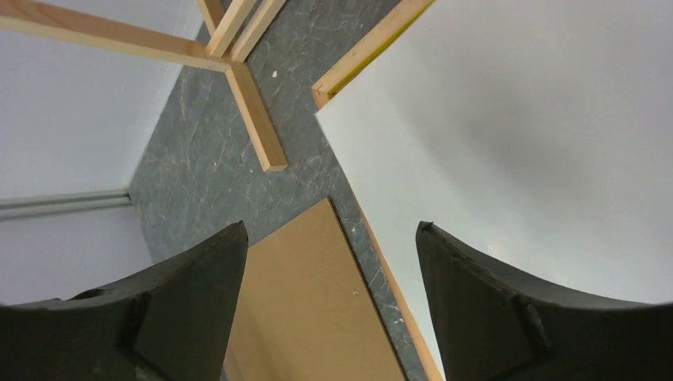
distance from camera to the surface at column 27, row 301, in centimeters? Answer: 55.5
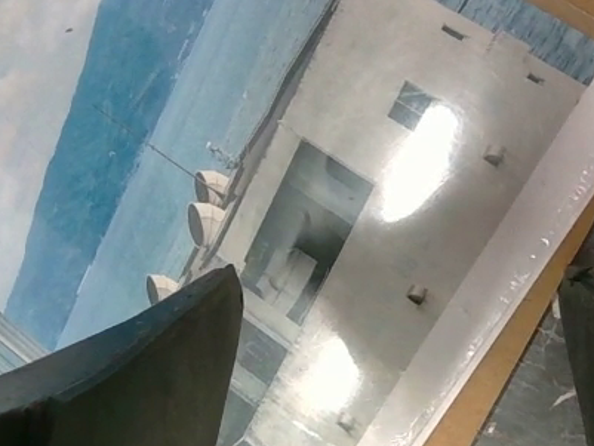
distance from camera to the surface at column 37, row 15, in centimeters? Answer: 20.1
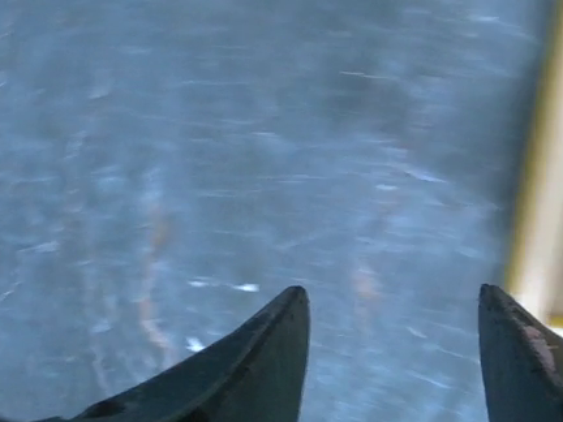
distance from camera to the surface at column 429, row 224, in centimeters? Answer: 24.7
